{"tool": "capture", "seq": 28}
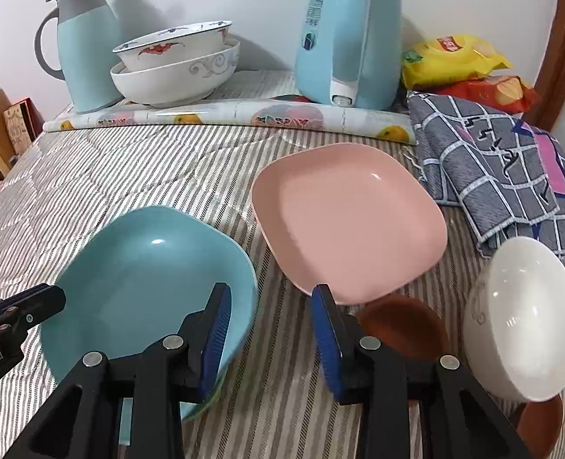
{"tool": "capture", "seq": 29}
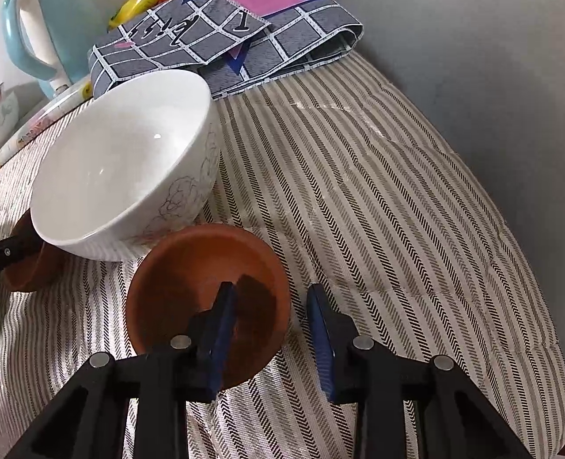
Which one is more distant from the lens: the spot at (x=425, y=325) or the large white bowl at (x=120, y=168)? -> The large white bowl at (x=120, y=168).
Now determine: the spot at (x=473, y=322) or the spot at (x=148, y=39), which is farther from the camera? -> The spot at (x=148, y=39).
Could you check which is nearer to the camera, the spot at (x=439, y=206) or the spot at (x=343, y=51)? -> The spot at (x=439, y=206).
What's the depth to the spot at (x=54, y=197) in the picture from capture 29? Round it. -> Approx. 12cm.
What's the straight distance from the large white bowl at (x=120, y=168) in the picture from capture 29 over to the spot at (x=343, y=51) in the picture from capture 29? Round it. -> Approx. 21cm.
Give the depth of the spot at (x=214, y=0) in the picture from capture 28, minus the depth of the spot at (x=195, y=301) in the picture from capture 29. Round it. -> 20cm.
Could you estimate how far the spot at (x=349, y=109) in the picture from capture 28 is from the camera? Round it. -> Approx. 28cm.
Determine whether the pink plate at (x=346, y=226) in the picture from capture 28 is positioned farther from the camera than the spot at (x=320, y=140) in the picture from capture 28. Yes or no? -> No.
